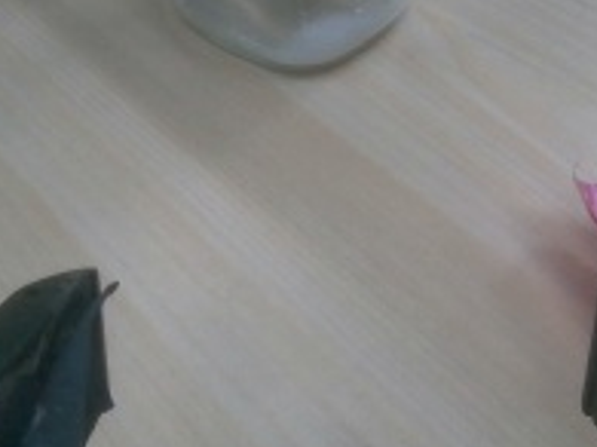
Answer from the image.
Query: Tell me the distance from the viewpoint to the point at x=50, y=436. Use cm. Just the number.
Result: 7.4
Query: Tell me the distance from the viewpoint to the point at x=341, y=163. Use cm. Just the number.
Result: 19.4
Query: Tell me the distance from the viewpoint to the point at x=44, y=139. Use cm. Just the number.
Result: 19.4
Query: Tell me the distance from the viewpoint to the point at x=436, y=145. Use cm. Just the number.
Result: 20.1
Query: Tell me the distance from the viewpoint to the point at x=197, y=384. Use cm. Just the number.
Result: 14.7
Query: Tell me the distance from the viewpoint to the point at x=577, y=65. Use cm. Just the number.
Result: 23.0
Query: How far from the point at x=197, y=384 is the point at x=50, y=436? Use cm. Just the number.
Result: 7.5
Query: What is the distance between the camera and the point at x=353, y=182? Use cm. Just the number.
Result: 19.0
